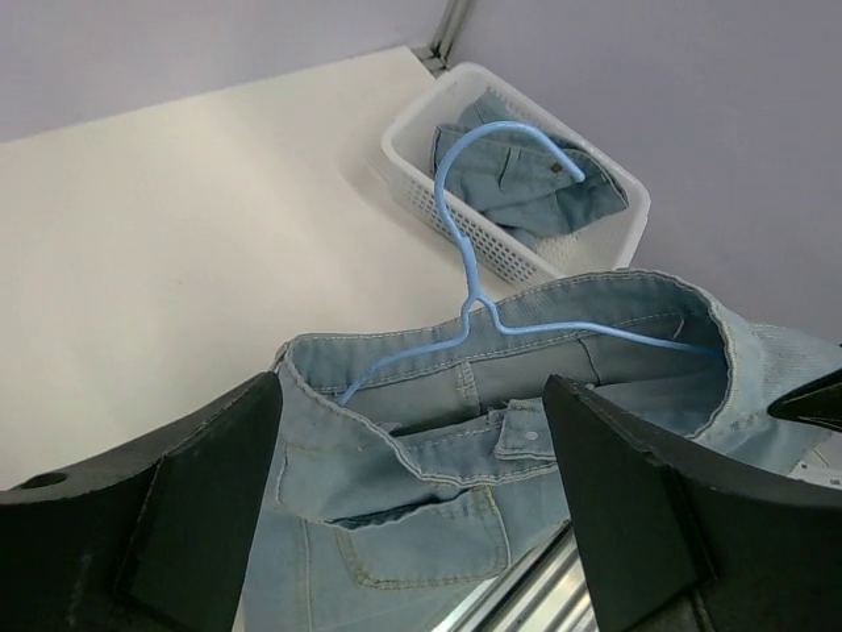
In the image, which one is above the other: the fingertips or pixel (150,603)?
The fingertips.

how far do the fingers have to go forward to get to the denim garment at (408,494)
39 mm.

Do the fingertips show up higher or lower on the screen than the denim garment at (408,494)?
Higher.

